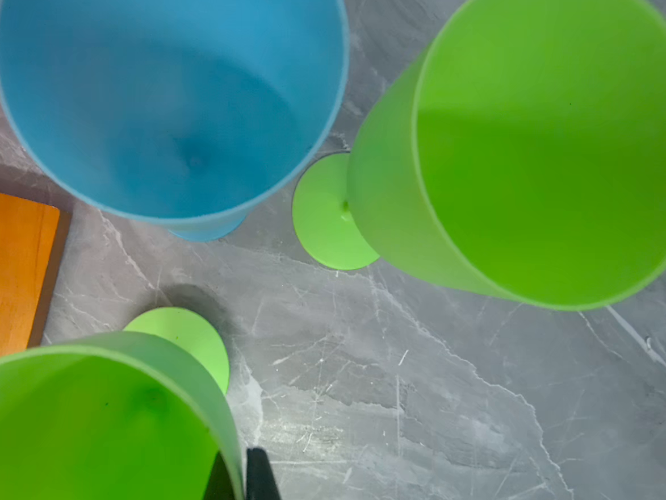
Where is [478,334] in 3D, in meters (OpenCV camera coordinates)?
(0.096, 0.056, 0.300)

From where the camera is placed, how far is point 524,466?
30.8 centimetres

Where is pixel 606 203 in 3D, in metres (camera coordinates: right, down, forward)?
(0.082, -0.014, 0.144)

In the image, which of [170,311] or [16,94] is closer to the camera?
[16,94]

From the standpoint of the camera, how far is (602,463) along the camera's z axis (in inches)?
12.82

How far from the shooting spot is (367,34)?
0.923 feet

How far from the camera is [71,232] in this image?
0.21m

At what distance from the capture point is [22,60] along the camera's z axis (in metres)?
0.08

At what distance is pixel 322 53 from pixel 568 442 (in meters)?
0.32

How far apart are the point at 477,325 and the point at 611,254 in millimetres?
174

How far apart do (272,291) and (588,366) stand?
0.766ft

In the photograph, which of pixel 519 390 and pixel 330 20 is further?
pixel 519 390

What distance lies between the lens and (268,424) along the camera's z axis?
25.2 cm

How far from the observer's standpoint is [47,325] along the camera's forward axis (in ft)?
0.69

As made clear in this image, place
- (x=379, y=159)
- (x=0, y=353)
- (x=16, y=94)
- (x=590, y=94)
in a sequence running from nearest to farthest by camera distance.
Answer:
(x=16, y=94)
(x=379, y=159)
(x=590, y=94)
(x=0, y=353)

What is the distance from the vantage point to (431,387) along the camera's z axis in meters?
0.29

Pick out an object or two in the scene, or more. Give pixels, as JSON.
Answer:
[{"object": "upright light blue glass", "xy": [170, 74]}, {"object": "green wine glass", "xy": [39, 481]}]

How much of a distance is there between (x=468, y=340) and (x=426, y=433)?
6.7 centimetres
